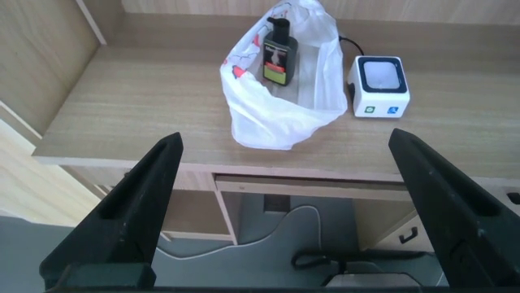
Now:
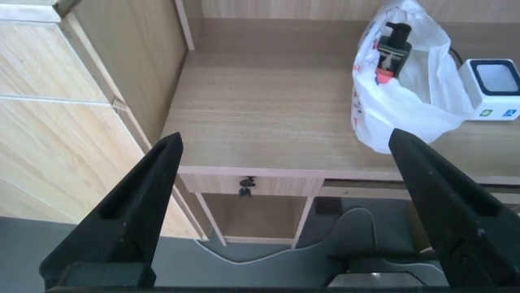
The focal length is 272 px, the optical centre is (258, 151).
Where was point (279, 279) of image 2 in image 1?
[218, 274]
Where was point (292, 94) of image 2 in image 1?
[190, 88]
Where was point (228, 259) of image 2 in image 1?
[171, 253]
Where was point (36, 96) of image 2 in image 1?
out of view
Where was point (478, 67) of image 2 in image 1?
[366, 64]
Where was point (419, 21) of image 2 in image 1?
[319, 18]
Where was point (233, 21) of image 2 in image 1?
[154, 16]
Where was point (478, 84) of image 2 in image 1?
[361, 80]
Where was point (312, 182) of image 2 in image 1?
[202, 176]
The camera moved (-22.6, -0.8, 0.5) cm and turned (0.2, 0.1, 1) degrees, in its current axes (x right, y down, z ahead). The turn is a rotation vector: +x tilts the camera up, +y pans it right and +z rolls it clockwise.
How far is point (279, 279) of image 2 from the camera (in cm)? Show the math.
In image 1: (218, 274)
Lens distortion: small
With the camera's turn undone = (218, 274) rotated by (-0.2, -0.1, -1) degrees = (220, 276)
Shift in x = 220 - 279 = -59 px
Pixels from centre = 220 - 258 = -38 px
Depth = (focal length * move right - pixels from centre * move ahead) / shift = (272 * (-22.6) - (-38) * 0.5) / (-59) = (-6147.2 - (-19)) / (-59) = -6128.2 / (-59) = 103.9 cm
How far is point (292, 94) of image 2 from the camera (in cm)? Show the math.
In image 1: (190, 88)
Lens distortion: small
With the camera's turn undone = (190, 88) rotated by (-0.2, -0.1, -1) degrees = (188, 90)
Shift in x = 188 - 292 = -104 px
Pixels from centre = 188 - 258 = -70 px
Depth = (focal length * move right - pixels from centre * move ahead) / shift = (272 * (-22.6) - (-70) * 0.5) / (-104) = (-6147.2 - (-35)) / (-104) = -6112.2 / (-104) = 58.8 cm
